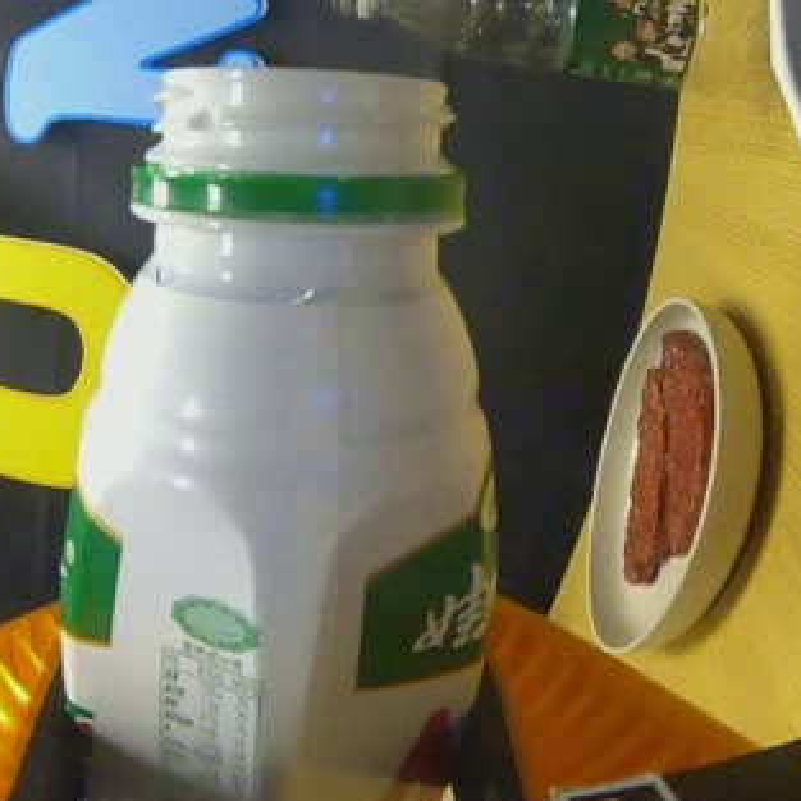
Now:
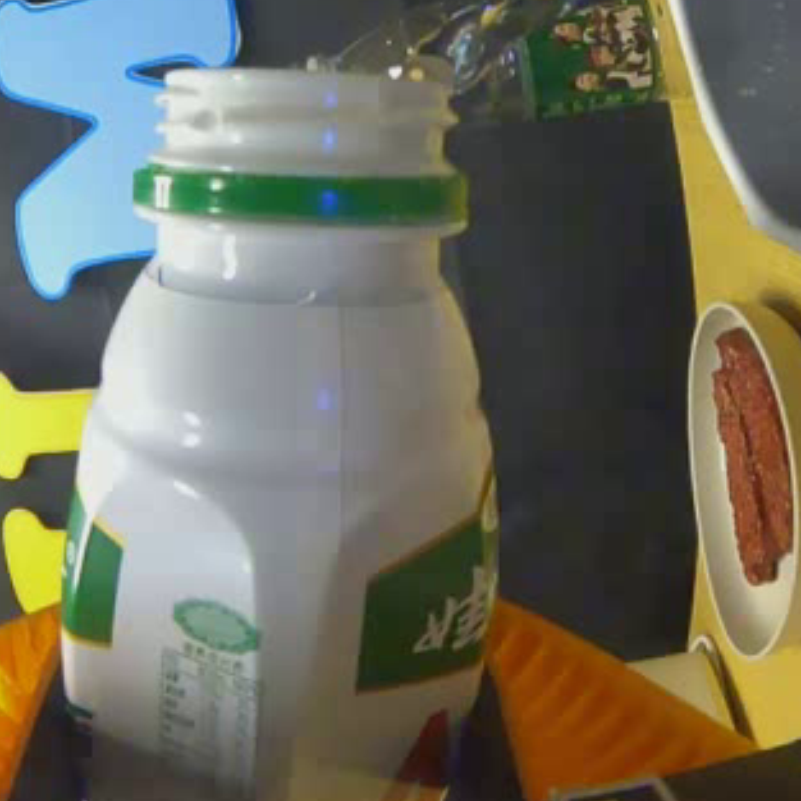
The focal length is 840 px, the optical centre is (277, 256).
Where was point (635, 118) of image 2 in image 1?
[650, 105]
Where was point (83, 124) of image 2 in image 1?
out of view
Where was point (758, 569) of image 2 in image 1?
[640, 568]
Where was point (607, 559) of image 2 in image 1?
hidden
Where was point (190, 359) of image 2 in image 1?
moved
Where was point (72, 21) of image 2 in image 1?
out of view
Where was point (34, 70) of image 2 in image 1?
out of view
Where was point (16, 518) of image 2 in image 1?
out of view
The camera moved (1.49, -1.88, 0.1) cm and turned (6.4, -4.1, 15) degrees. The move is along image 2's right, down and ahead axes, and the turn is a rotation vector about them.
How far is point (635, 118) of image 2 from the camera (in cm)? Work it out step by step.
Match in image 1: (650, 105)
Lens distortion: too large to triangulate
Depth by eye ≈ 64.4 cm
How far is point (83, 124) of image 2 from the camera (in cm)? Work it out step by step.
Match in image 1: out of view, so can't triangulate
Depth by eye ≈ 80.1 cm
